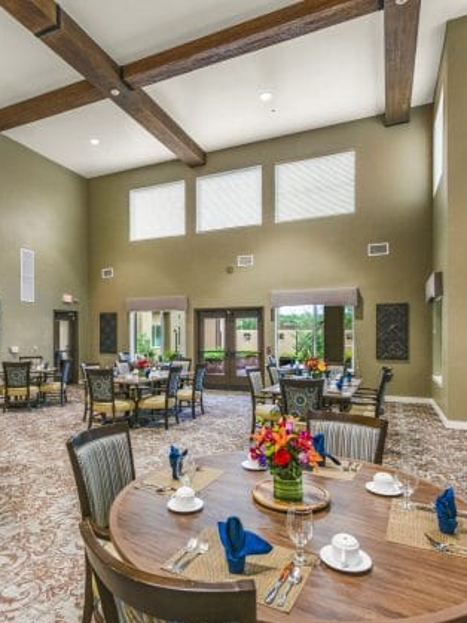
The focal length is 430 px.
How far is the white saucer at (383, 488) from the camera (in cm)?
190.2
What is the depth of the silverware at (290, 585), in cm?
124.5
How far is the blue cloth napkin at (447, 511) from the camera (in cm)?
154.1
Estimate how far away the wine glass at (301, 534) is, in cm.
131.7
